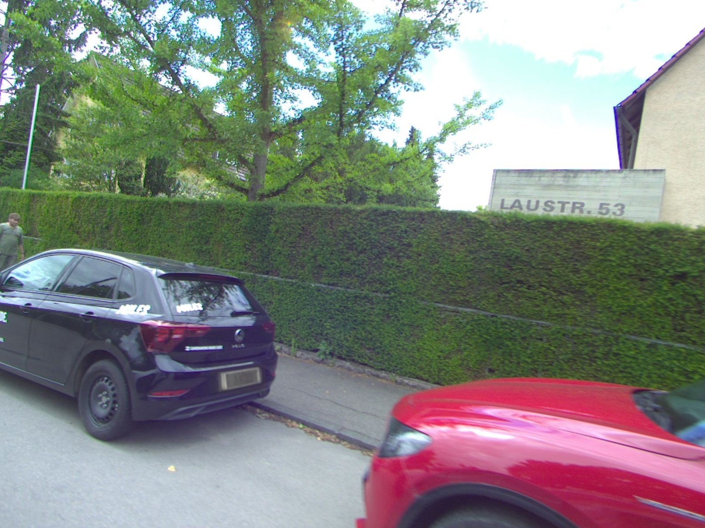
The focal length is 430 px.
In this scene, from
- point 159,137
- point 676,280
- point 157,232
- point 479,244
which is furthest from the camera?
point 157,232

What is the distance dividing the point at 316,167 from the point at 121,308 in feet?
16.8

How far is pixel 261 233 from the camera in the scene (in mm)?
7448

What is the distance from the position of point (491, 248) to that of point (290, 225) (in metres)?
3.25

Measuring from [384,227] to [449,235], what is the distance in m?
0.97

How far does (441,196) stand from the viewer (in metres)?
32.4

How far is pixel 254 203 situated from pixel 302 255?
4.76ft

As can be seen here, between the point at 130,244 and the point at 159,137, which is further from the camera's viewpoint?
the point at 130,244

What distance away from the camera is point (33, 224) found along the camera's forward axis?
11710mm

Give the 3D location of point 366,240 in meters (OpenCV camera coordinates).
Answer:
(0.20, -0.34, 6.43)

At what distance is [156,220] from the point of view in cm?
890

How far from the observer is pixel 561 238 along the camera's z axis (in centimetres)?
511

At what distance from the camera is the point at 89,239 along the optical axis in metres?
10.3

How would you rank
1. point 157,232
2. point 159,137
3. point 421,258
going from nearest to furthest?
point 421,258, point 159,137, point 157,232

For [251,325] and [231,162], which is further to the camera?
[231,162]

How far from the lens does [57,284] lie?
156 inches

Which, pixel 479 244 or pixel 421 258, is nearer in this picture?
pixel 479 244

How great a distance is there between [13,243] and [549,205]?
41.1 ft

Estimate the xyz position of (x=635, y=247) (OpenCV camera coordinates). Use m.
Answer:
(3.01, -0.17, 4.71)

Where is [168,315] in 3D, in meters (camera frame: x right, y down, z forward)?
(-1.40, 0.38, 3.27)

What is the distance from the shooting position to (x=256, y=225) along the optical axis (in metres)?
7.49

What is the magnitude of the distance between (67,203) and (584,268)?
1131cm

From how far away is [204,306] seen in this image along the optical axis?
370 cm
